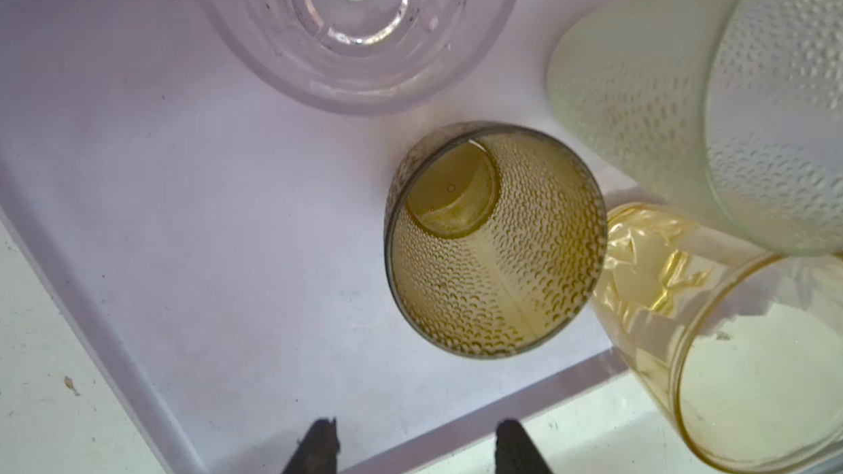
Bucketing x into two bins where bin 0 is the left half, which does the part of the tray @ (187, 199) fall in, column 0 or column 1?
Column 0
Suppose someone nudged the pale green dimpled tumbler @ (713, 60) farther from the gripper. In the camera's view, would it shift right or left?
Right
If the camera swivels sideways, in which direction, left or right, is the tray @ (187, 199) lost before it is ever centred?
Right
